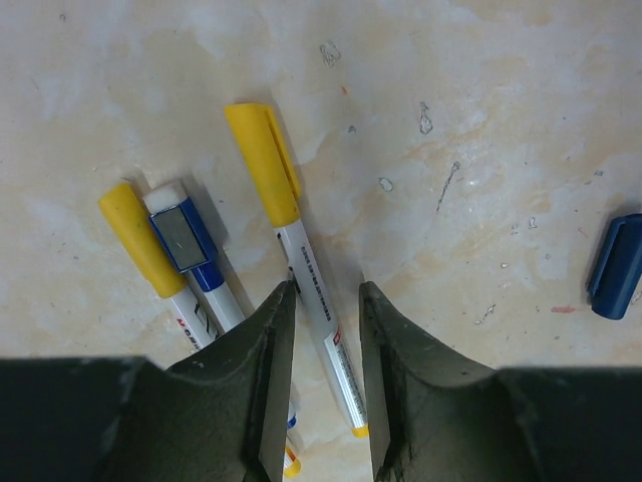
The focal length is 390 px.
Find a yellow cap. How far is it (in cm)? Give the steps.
Location: (125, 215)
Edge pixels: (110, 191), (177, 292)
Size in the image = sqrt((177 - 110)**2 + (292 - 191)**2) = 121 px
True size ~ 4.1 cm
Distance = focal length * true size / size in the image = 390 * 4.1 / 121 = 13.2 cm
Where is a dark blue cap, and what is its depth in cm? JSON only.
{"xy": [618, 266], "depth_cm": 14.4}
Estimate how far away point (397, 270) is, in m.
0.15
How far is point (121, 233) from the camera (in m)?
0.13
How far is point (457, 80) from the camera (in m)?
0.13
